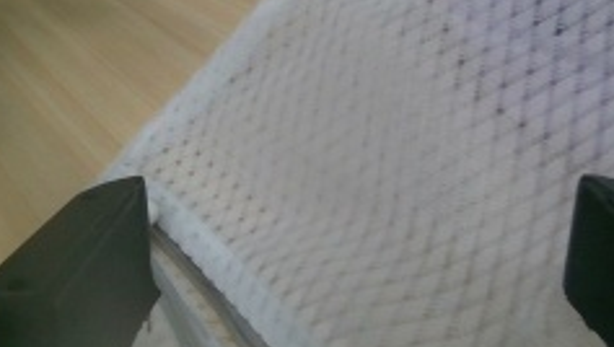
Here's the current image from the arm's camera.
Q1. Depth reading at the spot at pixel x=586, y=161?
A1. Around 14.7 centimetres.

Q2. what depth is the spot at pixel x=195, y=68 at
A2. Approximately 21.5 centimetres.

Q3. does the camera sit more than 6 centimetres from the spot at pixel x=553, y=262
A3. Yes

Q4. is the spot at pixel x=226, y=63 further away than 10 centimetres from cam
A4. Yes

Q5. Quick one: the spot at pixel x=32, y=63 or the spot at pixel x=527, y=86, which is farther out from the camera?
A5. The spot at pixel x=32, y=63 sits farther back.

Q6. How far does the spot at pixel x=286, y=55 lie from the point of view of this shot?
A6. Roughly 20.3 centimetres from the viewpoint.

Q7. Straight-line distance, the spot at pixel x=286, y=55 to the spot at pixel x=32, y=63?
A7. Somewhere around 11.9 centimetres.

